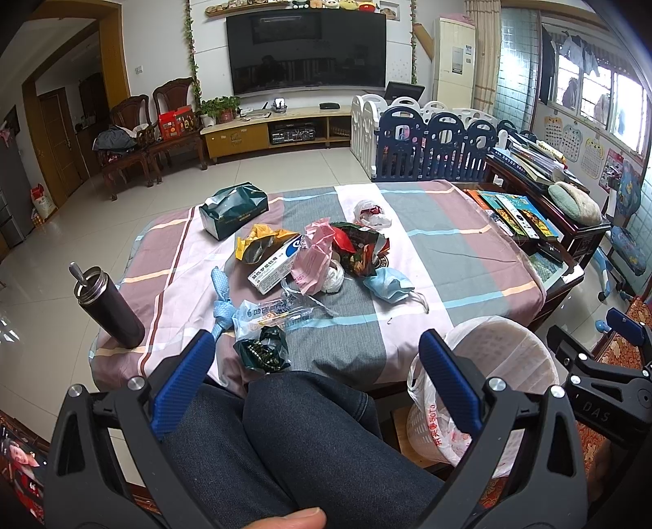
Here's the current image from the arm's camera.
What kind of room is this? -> It is a home living room with a tiled floor and a wall-mounted TV.
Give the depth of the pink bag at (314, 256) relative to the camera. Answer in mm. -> approximately 396 millimeters
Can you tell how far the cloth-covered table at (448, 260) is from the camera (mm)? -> approximately 485 millimeters
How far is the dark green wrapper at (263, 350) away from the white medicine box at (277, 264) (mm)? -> approximately 171 millimeters
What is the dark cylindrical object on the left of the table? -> It is a dark tumbler with a lid and a straw.
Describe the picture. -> A person in dark jeans sits at a cloth-covered table with crumpled wrappers and packets on it, with black gripper arms in the foreground and a living room behind.
